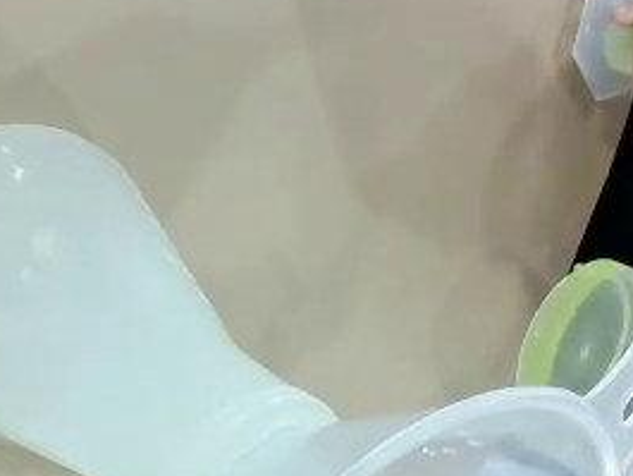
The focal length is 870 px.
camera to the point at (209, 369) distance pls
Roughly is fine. 7 in
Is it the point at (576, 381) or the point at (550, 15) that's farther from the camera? the point at (550, 15)
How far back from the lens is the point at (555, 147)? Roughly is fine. 19 in
